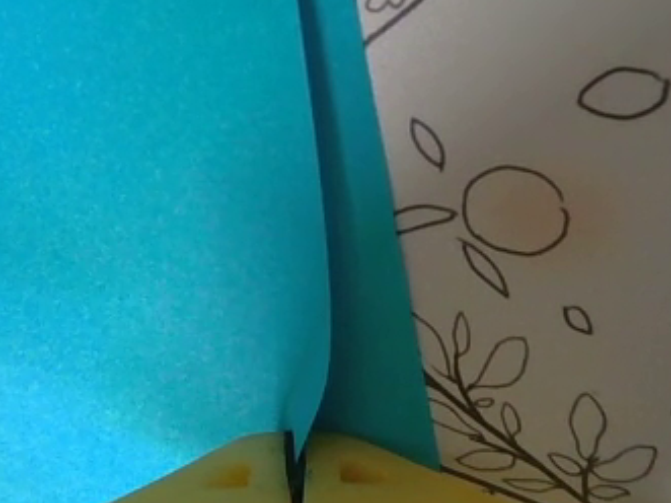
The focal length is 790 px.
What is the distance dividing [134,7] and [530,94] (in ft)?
0.119

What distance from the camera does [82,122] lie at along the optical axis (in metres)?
0.080

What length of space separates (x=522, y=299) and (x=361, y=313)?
0.63 inches

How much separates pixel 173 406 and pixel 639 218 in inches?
2.30

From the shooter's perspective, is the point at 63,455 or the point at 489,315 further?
the point at 63,455

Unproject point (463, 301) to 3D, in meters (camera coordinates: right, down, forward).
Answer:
(0.012, 0.005, 0.076)

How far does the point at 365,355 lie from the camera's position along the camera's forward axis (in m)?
0.083

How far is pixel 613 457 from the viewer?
8.0cm

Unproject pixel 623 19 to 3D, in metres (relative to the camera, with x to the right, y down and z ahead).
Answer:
(0.021, -0.017, 0.058)

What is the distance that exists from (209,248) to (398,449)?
3.0 centimetres

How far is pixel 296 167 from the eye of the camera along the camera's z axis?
0.243 ft

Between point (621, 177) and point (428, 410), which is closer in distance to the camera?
point (621, 177)

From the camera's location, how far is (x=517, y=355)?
0.078m

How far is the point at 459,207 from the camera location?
2.81 inches

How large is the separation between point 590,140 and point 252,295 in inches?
1.48

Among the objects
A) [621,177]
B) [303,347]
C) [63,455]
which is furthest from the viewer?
[63,455]

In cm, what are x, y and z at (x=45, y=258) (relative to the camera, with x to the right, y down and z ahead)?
(-3.5, 0.1, 9.3)

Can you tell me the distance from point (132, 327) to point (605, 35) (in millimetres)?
61

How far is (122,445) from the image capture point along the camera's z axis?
10.5 cm

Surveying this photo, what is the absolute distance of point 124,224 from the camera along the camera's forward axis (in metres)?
0.085

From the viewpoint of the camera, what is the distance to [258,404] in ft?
0.300

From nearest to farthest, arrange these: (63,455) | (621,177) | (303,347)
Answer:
(621,177) → (303,347) → (63,455)

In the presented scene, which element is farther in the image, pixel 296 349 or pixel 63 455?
pixel 63 455
